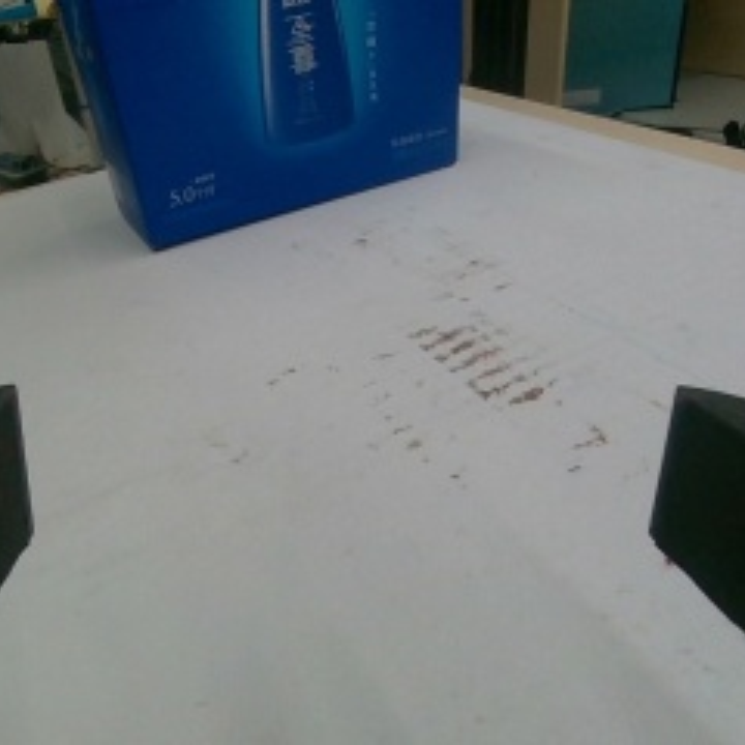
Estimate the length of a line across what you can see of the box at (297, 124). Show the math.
True span ≈ 25.4 cm
Opposite edges: (97, 124), (454, 124)
Apparent span = 454 − 97 = 357 px
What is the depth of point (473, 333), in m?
0.317
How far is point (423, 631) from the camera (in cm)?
19.3
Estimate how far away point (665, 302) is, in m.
0.318
